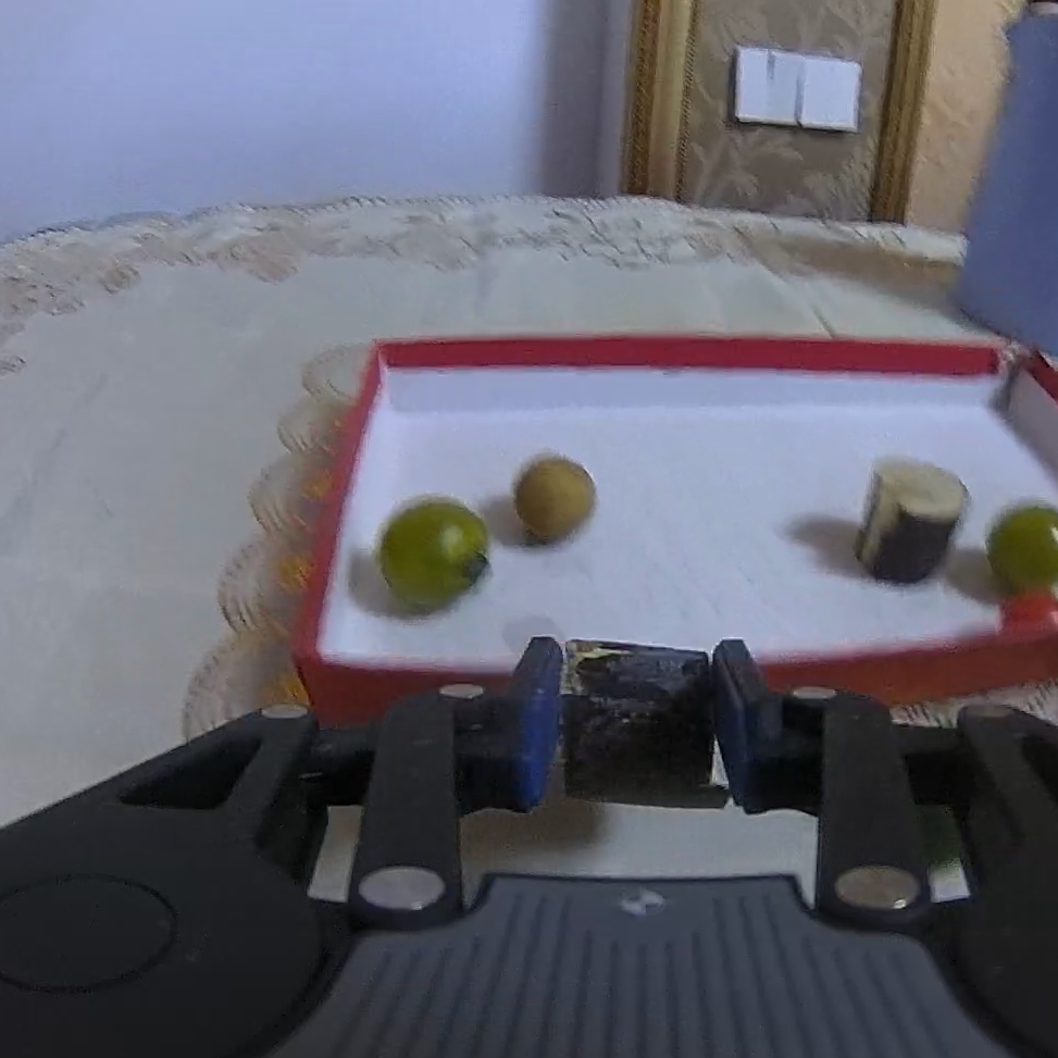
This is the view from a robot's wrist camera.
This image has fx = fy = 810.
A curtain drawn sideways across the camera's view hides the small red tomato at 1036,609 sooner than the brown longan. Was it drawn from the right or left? right
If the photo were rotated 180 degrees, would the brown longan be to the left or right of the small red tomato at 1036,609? right
